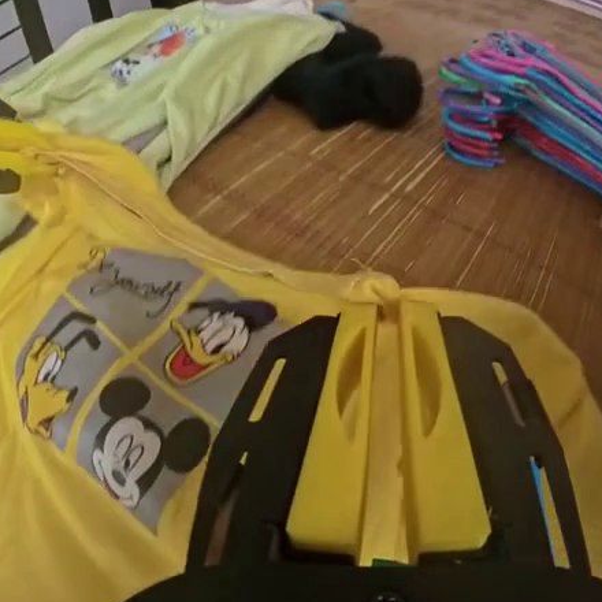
- range to the spot at (279, 411): 83 mm
- camera depth of the spot at (88, 264): 328 mm
- larger camera distance the spot at (587, 359) or the spot at (100, 289): The spot at (100, 289)
- depth reading for the spot at (521, 241): 335 mm
- the spot at (164, 378) camera range: 272 mm
